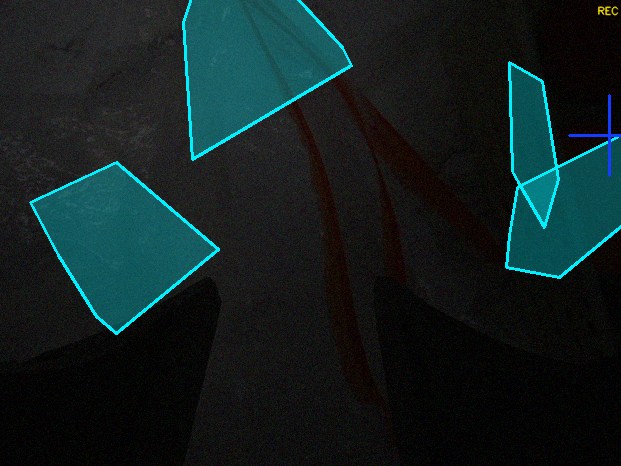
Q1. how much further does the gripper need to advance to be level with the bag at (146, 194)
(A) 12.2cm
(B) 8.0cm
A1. B

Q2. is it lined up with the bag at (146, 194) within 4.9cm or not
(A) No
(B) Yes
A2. A

